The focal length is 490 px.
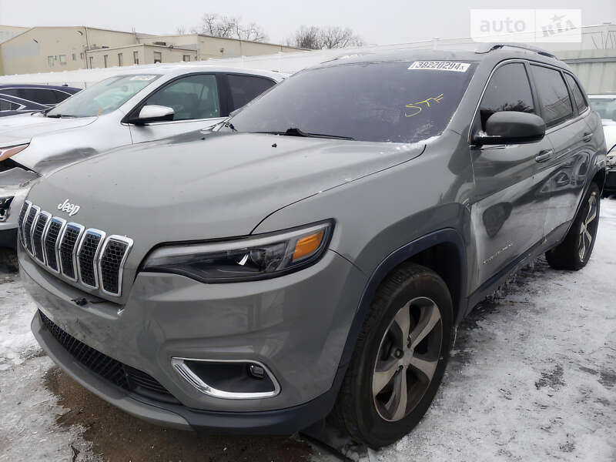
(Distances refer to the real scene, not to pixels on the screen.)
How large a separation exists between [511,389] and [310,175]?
1.64 meters

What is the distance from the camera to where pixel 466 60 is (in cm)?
276

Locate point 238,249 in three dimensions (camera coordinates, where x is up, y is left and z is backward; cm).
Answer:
(-6, 22, -155)

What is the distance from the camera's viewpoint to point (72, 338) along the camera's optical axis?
1978 millimetres

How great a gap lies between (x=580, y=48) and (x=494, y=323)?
13.5 m

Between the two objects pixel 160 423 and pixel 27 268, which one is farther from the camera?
pixel 27 268

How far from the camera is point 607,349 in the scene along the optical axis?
3006 mm

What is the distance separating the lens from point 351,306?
165 cm

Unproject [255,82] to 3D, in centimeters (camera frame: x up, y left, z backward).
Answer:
(174, 61, -570)

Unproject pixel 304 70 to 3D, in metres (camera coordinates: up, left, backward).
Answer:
(1.13, 0.02, -3.44)

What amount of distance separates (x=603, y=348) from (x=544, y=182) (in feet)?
3.56

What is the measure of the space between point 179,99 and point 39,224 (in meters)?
3.26

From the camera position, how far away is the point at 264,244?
155cm

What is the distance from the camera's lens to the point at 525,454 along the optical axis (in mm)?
2072

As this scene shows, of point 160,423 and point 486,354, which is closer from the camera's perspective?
point 160,423

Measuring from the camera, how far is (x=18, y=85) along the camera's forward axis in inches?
380

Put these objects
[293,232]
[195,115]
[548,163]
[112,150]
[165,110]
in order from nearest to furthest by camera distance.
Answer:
[293,232], [112,150], [548,163], [165,110], [195,115]

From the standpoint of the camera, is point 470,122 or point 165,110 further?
point 165,110

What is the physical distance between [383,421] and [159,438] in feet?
3.28

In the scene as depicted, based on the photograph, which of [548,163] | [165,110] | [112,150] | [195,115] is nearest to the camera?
[112,150]

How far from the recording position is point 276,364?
1.56 metres

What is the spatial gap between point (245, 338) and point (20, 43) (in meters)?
67.9

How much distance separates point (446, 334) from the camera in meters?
2.27
